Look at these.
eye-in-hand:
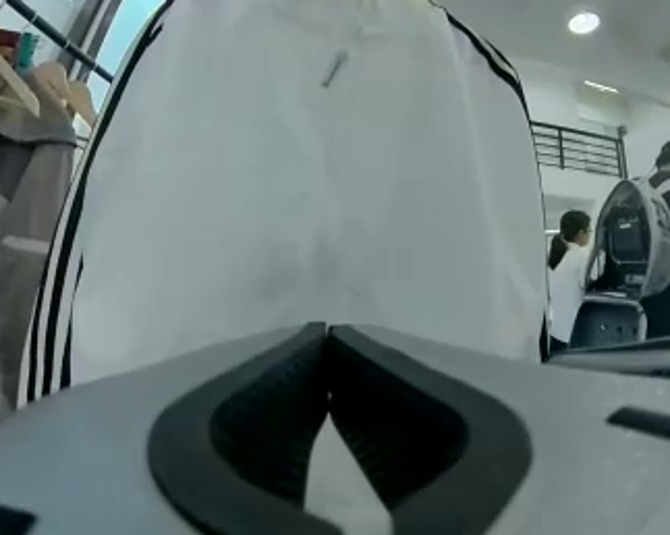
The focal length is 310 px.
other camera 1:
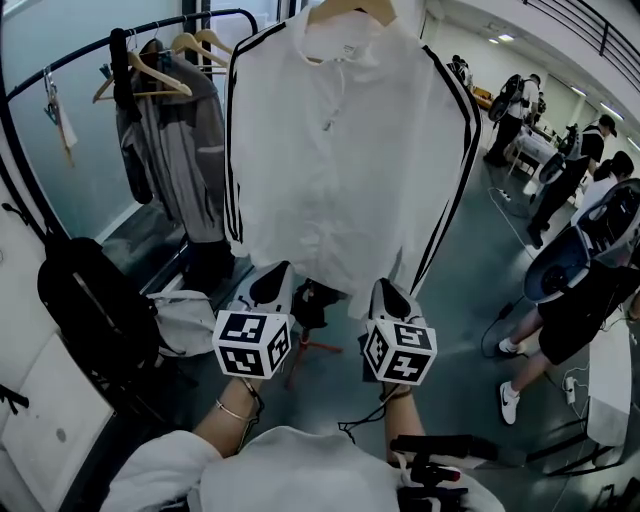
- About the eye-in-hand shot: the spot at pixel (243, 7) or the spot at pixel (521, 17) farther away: The spot at pixel (521, 17)
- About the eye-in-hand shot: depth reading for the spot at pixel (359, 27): 27.0 cm
